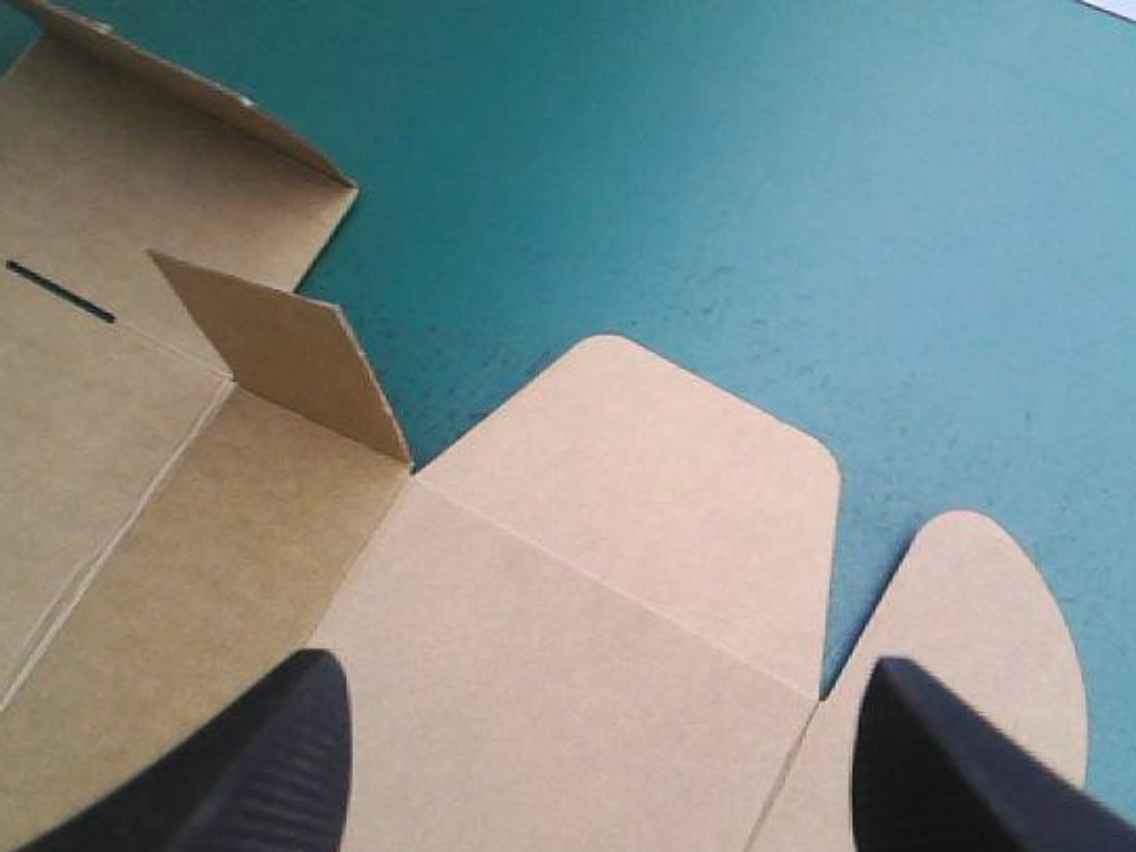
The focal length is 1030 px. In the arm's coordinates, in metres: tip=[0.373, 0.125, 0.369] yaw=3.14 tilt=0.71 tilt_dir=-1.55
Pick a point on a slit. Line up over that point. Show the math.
Slit: at (99, 313)
Going straight down, the gripper lands at: (603, 799)
Error right in the picture ≈ -0.226 m
Error up in the picture ≈ 0.202 m
Picture right, in the arm's axes = (cos(yaw), sin(yaw)) = (cos(3.14), sin(3.14)) = (-1.000, 0.002)
Picture up, in the arm's axes = (-sin(yaw), cos(yaw)) = (-0.002, -1.000)
Move = error right * picture right + error up * picture up = -0.226 * (-1.000, 0.002) + 0.202 * (-0.002, -1.000) = (0.226, -0.202) m
Goal = tip + move = (0.373, 0.125) + (0.226, -0.202) = (0.599, -0.077) m
Length of the move = sqrt(0.226^2 + (-0.202)^2) = 0.303 m
Lined up to begin with (within 0.02 m)? 0.303 >= 0.02, so no
